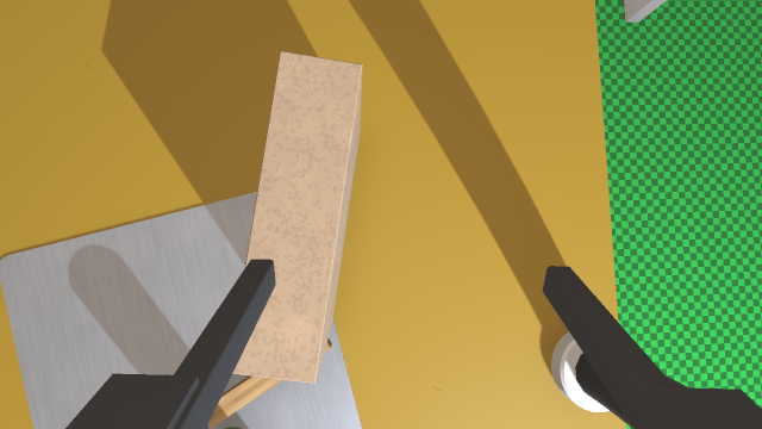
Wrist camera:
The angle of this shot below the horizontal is 85 degrees.
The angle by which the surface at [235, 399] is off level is 0 degrees.
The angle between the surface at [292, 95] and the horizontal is 0 degrees.
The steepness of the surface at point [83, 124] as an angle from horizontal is 0 degrees.
